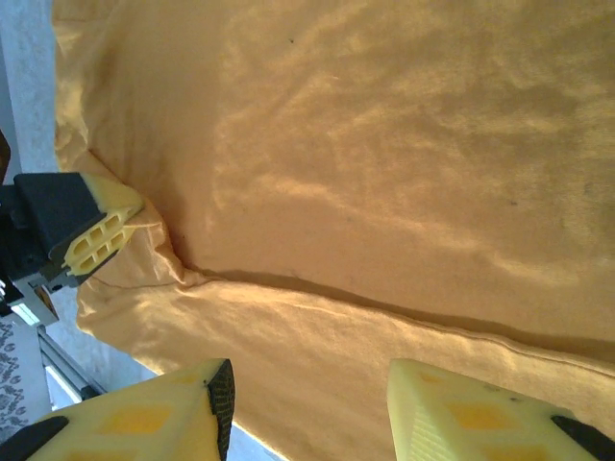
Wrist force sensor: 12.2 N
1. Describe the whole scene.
A large golden-orange cloth is spread over a pale surface, with a long fold or seam running across its lower part. At the left, a black and yellow gripper is at the cloth's bunched edge. Two pale yellow fingers of the camera's own gripper show at the bottom.
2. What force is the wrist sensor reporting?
12.2 N
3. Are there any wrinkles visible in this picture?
Yes
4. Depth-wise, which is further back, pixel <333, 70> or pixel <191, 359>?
Pixel <191, 359>
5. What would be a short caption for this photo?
Robot grippers working with orange cloth
